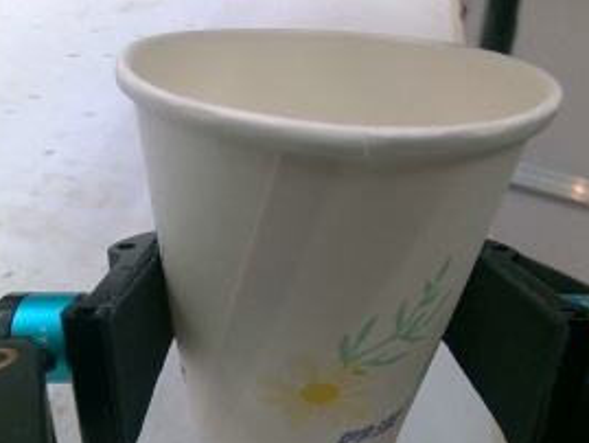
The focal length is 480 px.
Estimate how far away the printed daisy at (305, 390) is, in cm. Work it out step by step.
Actual size: about 1.6 cm
Opposite edges: (264, 393), (362, 387)
Apparent size = sqrt((362 - 264)^2 + (393 - 387)^2) = 98 px
Distance = focal length * actual size / apparent size = 480 * 1.6 / 98 = 7.8 cm
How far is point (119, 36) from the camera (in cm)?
28.4
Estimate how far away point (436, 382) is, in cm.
16.8
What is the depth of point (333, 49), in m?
0.102
